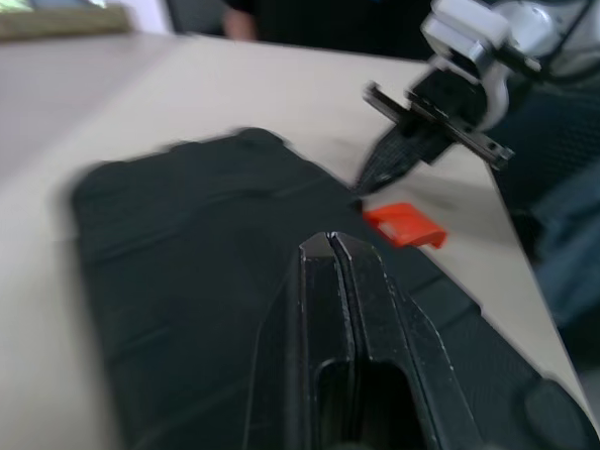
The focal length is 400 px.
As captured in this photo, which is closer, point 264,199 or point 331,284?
point 331,284

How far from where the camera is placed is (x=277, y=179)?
10.86 inches

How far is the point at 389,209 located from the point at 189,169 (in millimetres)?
143

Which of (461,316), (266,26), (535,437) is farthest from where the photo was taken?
(266,26)

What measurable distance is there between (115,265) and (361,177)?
0.173 metres

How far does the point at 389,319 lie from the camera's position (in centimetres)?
6.4

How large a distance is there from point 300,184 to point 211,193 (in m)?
0.060

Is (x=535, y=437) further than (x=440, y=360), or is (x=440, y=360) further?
(x=535, y=437)

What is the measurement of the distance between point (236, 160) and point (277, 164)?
31 millimetres

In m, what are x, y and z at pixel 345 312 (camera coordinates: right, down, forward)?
(0.007, 0.014, 0.064)

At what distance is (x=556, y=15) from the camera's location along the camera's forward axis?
283 mm

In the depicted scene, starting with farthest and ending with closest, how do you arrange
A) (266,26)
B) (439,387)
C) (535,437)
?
(266,26), (535,437), (439,387)

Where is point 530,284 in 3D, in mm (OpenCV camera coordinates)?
(152, 39, 262)

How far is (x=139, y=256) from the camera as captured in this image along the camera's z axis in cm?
21.0

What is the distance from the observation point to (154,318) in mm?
180

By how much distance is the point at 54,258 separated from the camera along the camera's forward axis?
0.757ft

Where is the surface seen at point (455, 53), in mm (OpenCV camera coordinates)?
(94, -104, 242)

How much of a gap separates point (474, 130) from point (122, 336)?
249 mm

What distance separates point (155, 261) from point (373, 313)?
16.8 centimetres

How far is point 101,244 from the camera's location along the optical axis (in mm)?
219

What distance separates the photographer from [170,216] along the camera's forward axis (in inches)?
9.29

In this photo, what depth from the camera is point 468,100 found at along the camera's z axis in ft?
0.872

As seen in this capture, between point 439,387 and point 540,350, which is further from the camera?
point 540,350
